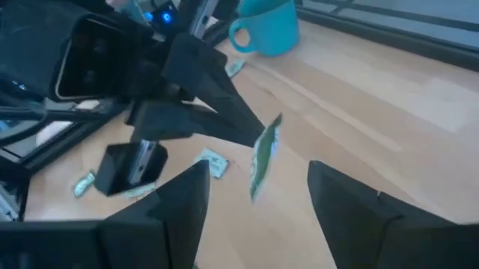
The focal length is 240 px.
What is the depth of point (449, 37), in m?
0.345
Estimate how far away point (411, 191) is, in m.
0.256
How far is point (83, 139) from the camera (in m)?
0.579
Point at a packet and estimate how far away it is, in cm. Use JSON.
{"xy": [263, 156], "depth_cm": 12.9}
